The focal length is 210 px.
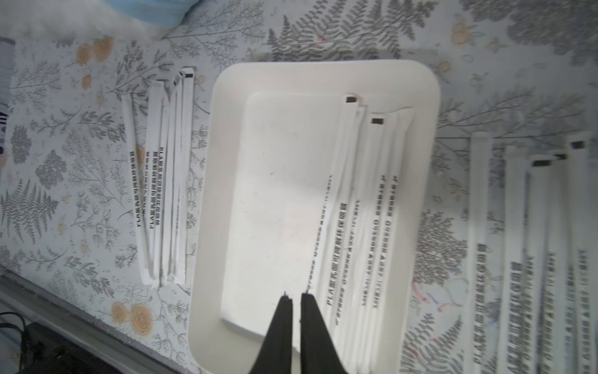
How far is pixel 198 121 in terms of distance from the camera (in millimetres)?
249

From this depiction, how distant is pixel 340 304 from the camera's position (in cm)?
19.3

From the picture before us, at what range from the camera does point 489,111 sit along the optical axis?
16.9cm

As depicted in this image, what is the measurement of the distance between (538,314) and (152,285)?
0.382 m

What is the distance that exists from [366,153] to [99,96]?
1.218ft

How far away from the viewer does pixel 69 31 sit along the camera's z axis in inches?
8.11

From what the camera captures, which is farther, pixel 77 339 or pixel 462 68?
pixel 77 339

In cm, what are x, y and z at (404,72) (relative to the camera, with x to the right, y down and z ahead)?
(8.0, -7.9, 15.5)

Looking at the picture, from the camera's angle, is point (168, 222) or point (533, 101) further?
point (168, 222)

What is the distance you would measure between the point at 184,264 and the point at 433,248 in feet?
0.871

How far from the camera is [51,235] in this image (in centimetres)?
32.9

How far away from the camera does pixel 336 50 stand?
203 millimetres

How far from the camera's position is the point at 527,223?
0.527ft

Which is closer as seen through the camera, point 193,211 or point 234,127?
point 234,127

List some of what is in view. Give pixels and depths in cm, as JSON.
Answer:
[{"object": "white storage box", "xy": [277, 194], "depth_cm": 21.6}]

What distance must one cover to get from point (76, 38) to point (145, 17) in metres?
0.209

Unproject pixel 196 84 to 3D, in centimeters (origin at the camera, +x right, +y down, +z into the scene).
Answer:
(-11.9, -11.4, 25.0)

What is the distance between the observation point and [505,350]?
0.538 feet
